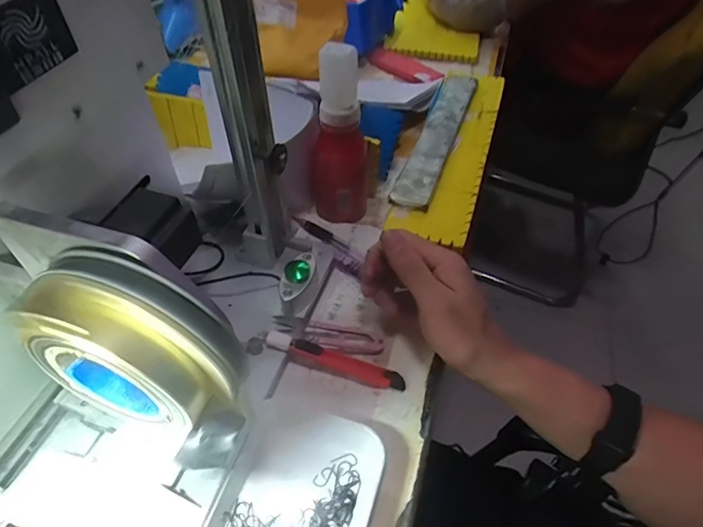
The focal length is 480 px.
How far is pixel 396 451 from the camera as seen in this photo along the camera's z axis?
0.372 metres

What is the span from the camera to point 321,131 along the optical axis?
487 mm

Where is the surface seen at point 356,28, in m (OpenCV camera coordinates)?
(0.008, -0.373, 0.753)

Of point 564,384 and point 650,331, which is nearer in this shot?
point 564,384

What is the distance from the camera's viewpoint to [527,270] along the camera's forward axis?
1.331 m

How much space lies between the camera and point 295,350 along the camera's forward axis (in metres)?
0.407

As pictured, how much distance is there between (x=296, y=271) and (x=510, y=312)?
1.143m

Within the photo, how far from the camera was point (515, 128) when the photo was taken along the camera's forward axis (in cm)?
97.0

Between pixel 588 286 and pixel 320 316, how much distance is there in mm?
1070

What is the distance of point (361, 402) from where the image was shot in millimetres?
396

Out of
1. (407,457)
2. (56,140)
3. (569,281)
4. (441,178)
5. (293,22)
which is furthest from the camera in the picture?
(569,281)

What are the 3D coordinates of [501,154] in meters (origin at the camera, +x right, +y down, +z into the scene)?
(0.344, -0.251, 1.089)

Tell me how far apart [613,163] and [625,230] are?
1.172 ft

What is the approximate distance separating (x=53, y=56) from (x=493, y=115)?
1.563 feet

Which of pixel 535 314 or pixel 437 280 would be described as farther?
pixel 535 314

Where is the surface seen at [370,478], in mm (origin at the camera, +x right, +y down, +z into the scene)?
(13, 156, 344)

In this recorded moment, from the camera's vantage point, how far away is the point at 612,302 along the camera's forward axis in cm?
131.5

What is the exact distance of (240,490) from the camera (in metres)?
0.345

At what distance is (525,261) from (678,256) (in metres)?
0.428

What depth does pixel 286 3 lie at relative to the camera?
2.356 feet

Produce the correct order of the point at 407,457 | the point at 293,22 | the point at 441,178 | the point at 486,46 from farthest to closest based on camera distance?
the point at 486,46, the point at 293,22, the point at 441,178, the point at 407,457

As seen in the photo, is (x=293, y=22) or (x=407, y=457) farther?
(x=293, y=22)

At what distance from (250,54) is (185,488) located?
12.22 inches
